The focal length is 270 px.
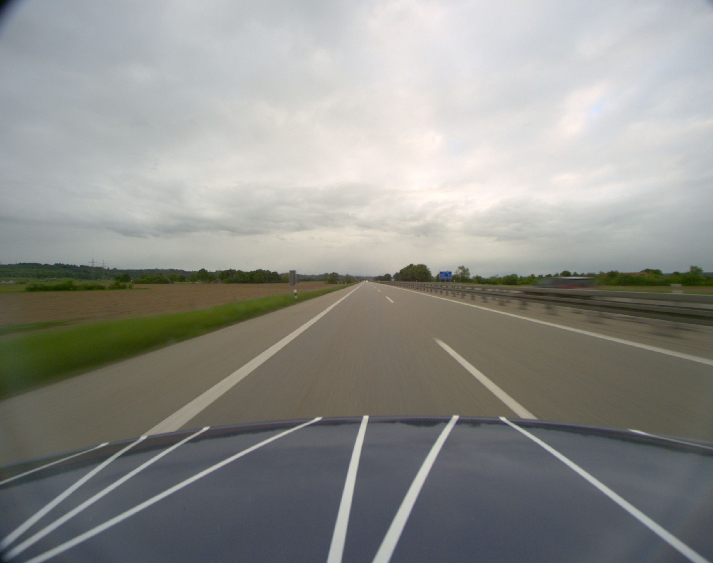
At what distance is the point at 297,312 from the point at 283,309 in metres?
1.75

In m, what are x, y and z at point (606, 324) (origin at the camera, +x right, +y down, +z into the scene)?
(8.37, 1.45, 8.56)

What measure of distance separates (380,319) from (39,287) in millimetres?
100594

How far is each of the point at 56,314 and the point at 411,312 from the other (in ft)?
104

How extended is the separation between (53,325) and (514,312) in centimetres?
2715

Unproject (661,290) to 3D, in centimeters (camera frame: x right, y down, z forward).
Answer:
(1406, 41, 1168)

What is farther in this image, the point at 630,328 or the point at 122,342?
the point at 630,328

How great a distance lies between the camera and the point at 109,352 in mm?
6091

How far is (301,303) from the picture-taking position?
2057cm

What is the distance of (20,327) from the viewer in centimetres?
1666

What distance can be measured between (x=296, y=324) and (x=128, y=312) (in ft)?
77.2

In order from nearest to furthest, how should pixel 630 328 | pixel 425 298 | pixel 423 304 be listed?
pixel 630 328
pixel 423 304
pixel 425 298

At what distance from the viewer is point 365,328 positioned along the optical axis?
363 inches

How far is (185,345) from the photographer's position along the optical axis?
305 inches

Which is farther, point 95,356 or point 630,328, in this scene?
point 630,328

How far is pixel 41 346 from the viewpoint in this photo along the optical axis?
263 inches

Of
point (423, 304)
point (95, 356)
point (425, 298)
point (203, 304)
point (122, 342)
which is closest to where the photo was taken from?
point (95, 356)

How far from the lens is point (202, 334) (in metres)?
8.80

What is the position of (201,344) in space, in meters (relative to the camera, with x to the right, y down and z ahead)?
(-4.40, 1.80, 7.76)

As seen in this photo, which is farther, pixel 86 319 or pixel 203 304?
pixel 203 304

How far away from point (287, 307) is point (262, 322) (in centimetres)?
600

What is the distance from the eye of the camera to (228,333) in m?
9.20

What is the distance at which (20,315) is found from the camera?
79.3 feet
